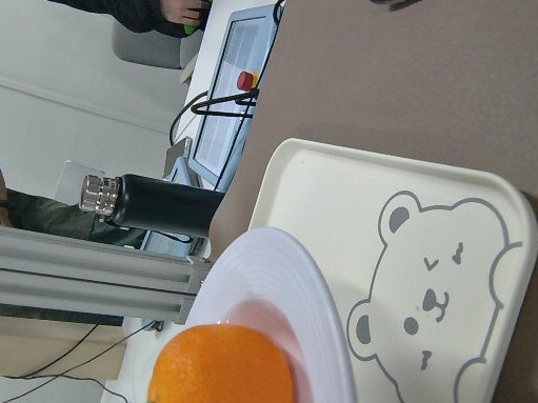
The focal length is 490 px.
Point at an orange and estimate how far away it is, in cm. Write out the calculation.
Position in the image: (220, 398)
Edges: (148, 388), (293, 388)
Apparent size = 293 - 148 = 145 px
True size ~ 5.0 cm
Depth = focal length * true size / apparent size = 490 * 5.0 / 145 = 16.9 cm
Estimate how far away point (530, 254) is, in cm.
20.6
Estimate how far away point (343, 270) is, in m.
0.320
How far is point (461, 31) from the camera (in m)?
0.279
